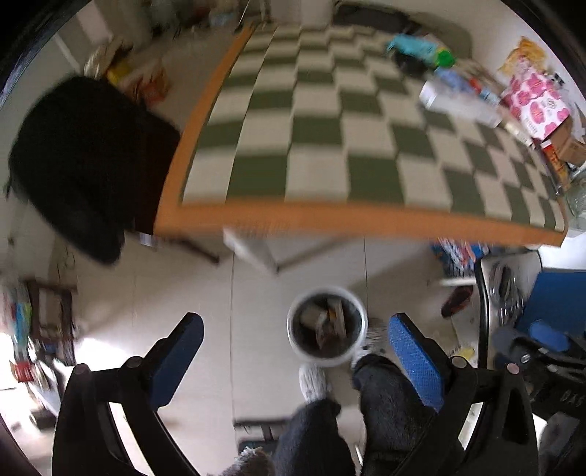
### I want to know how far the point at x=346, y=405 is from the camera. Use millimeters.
794 mm

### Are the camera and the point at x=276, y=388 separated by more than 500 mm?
yep

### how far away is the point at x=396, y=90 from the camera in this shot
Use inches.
12.2 in

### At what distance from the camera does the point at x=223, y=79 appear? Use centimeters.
33.9 cm

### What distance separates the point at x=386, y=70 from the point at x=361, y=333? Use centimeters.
71.5 cm

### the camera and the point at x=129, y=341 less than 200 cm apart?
yep

